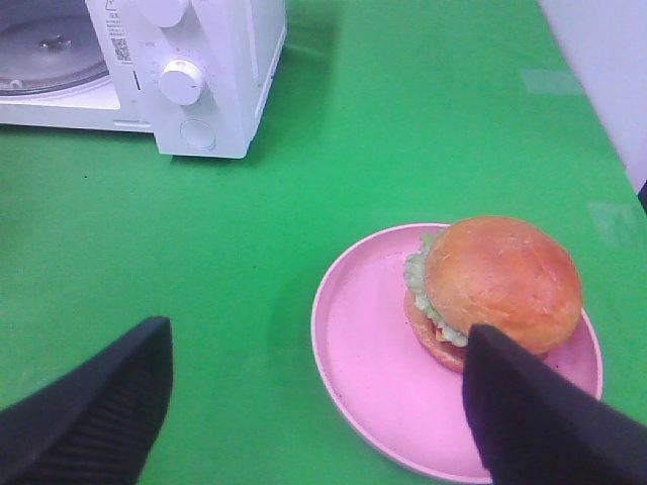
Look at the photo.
Input: How far the fingers are from the round pink plate at x=365, y=354?
Output: 27.2 cm
